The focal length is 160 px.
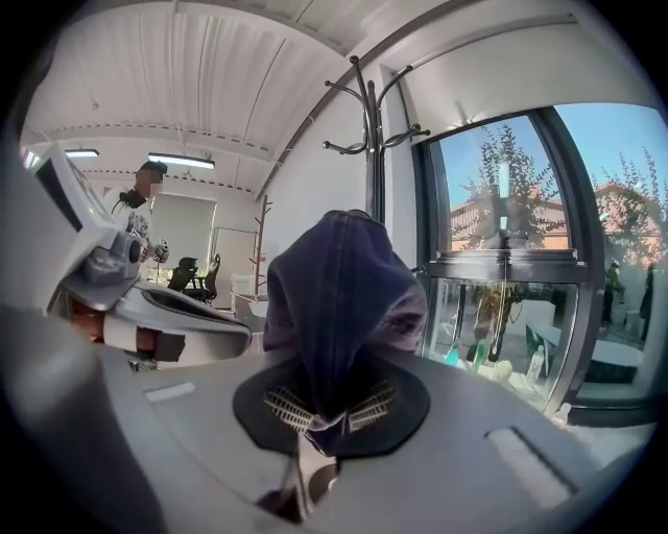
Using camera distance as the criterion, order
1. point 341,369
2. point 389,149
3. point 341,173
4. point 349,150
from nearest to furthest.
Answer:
point 341,369, point 349,150, point 389,149, point 341,173

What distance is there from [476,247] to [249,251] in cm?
399.2

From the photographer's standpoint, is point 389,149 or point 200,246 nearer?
point 389,149

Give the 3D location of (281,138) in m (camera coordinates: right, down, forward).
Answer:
(-0.854, -1.981, 2.019)

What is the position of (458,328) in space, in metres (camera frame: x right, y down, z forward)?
(0.676, 0.354, 0.700)

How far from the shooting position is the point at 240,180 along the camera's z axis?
3.16 metres

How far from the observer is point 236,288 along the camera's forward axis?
7.180ft

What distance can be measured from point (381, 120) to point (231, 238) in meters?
3.92

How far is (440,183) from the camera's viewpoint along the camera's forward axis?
674 millimetres

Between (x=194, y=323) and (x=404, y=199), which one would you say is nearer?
(x=194, y=323)

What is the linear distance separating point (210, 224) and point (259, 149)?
220.4 cm

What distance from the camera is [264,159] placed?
89.40 inches

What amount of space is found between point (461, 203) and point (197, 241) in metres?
4.51

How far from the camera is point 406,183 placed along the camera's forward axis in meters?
0.67

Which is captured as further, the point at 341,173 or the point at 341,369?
the point at 341,173

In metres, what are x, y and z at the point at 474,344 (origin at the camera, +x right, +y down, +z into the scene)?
(0.745, 0.435, 0.625)

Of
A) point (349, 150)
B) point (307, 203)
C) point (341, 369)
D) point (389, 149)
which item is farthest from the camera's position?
point (307, 203)

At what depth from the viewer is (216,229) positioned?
311.7 centimetres

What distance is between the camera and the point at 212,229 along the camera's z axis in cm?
307.9

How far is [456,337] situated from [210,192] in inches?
192.31

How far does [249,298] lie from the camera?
104.7 cm

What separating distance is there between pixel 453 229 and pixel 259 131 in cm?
281.0

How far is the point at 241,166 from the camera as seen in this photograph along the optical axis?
2.65 meters
